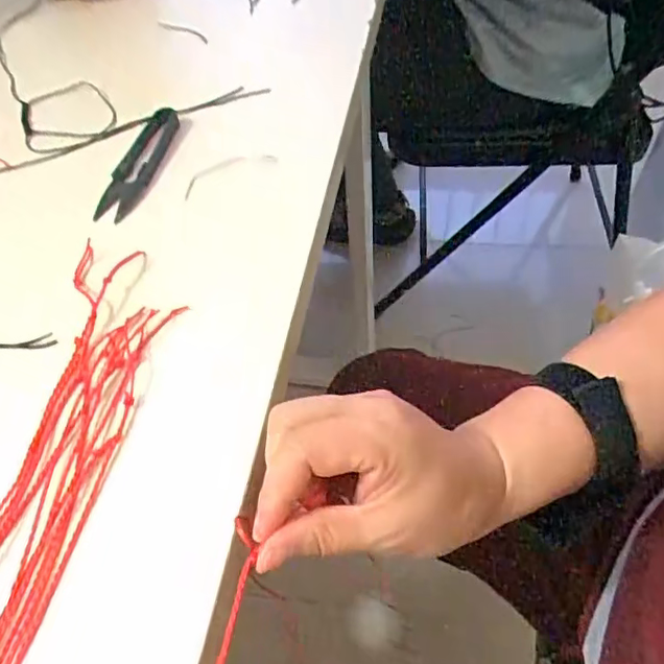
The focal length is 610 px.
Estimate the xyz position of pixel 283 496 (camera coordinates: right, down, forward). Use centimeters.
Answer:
(-1.9, 6.5, 24.2)

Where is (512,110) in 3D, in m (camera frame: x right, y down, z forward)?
(0.257, -0.317, 0.869)

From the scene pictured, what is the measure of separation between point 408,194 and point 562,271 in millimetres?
385

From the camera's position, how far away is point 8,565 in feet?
0.81

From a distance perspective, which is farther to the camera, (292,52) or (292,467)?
(292,52)

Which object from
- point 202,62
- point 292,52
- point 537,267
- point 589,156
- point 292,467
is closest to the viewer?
point 292,467

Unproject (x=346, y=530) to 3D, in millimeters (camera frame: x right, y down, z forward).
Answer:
(6, 81, 248)

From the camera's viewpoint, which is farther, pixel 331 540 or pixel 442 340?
pixel 442 340

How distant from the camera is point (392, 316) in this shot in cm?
120.1

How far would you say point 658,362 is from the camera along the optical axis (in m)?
0.31

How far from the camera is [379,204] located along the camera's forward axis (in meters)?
1.34

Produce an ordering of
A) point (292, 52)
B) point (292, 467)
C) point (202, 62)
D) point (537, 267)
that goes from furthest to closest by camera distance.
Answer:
1. point (537, 267)
2. point (202, 62)
3. point (292, 52)
4. point (292, 467)

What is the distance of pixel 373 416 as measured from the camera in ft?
0.83

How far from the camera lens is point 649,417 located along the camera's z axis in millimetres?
319

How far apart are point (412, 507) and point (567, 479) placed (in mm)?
85

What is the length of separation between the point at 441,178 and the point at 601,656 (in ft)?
3.36

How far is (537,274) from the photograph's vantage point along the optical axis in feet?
4.53

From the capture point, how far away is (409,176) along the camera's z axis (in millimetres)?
1276

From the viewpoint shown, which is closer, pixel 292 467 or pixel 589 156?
pixel 292 467

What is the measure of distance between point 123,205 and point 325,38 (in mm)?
287

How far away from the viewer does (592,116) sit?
0.91 meters

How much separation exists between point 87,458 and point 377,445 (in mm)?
132

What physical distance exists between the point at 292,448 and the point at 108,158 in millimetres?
298
